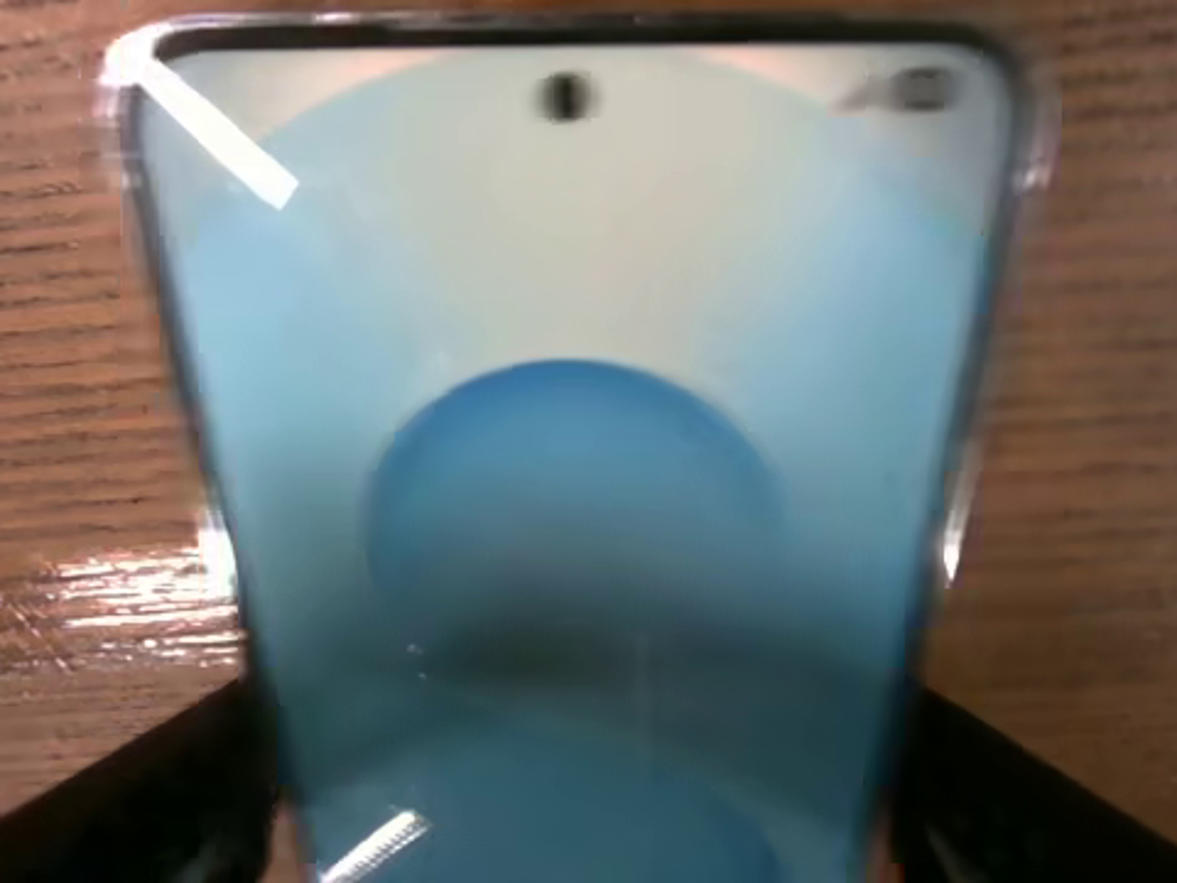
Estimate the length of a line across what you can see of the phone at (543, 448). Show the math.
Physical size ≈ 7.4 cm
Opposite edges: (199, 448), (967, 448)
Apparent size = 967 - 199 = 768 px
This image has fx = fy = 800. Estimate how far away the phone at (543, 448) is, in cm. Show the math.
Distance from the camera = focal length * physical size / apparent size = 800 * 7.4 / 768 = 7.7 cm
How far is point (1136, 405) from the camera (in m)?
0.080
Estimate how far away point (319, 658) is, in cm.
8.2
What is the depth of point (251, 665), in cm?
8.5
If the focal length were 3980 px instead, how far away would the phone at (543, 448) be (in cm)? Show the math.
Distance from the camera = focal length * physical size / apparent size = 3980 * 7.4 / 768 = 38.3 cm
